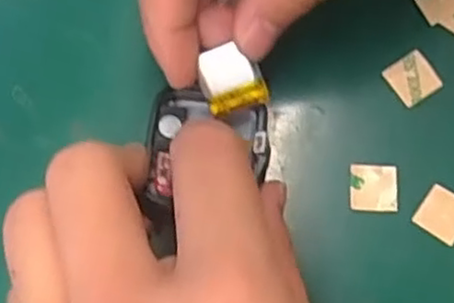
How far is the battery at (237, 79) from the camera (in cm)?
21.0
